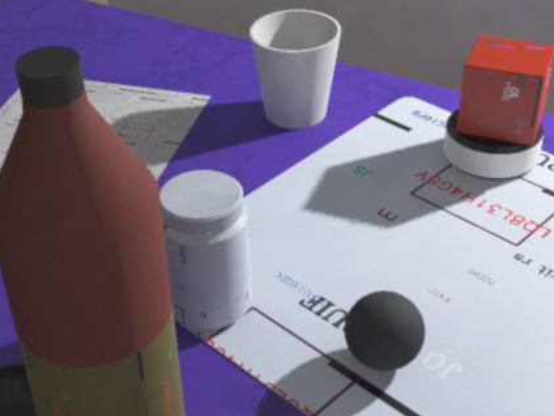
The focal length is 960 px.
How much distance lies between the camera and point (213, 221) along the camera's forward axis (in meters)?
0.668

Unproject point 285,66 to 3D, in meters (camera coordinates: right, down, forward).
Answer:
(0.008, -0.132, 0.902)

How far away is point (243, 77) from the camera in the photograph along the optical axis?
1.038 meters

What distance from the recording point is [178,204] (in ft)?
2.227

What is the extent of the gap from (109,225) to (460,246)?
0.423 meters

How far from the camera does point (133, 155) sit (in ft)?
1.572

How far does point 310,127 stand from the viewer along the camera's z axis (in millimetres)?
957

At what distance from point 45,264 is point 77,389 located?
8.8 centimetres

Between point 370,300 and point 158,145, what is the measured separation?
339mm

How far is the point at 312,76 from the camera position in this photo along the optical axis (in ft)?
3.000

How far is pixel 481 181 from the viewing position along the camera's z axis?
879 mm

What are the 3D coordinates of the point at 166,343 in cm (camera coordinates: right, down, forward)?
(-6.1, 7.4, 52.5)

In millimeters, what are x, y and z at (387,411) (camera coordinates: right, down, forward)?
(76, 140, 669)

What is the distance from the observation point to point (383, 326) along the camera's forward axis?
663 mm

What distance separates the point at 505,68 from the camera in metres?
0.830
